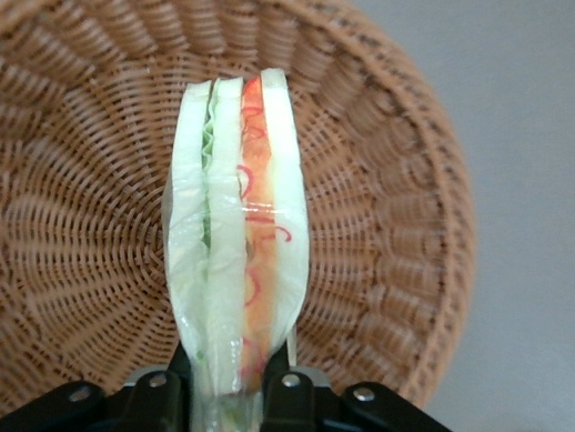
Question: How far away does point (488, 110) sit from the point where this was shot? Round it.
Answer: ~0.27 m

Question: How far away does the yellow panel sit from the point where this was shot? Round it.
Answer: I can't answer that: there isn't a yellow panel in the photo.

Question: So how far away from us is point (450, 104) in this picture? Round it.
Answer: ~0.27 m

